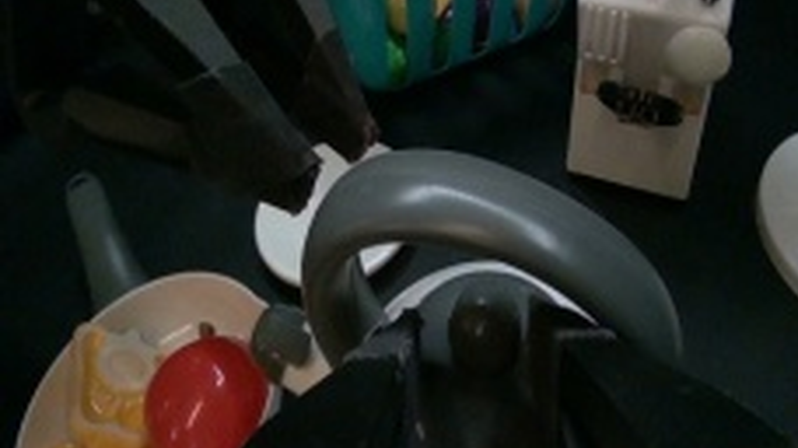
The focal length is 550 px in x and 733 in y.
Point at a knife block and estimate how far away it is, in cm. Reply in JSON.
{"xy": [649, 64], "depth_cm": 28.0}
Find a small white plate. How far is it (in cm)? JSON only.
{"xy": [281, 236], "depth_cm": 34.6}
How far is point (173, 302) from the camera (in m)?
0.306
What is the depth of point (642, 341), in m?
0.114
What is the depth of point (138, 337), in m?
0.297
